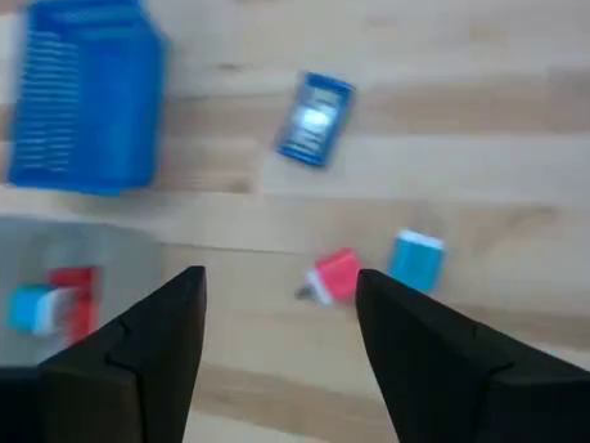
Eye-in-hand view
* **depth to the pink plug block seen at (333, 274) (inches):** 10.8
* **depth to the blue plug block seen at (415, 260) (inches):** 10.2
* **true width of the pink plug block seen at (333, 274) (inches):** 1.4
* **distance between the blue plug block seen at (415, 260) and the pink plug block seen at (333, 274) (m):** 0.052
